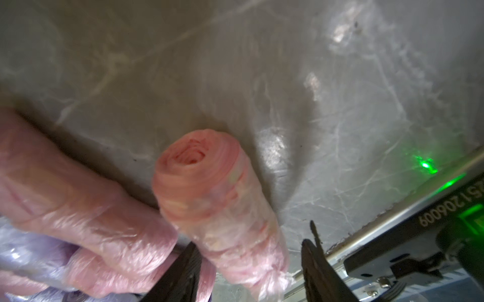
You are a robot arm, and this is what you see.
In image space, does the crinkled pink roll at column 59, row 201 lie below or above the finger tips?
above
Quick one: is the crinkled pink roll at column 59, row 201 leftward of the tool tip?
yes
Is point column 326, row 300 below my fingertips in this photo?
yes
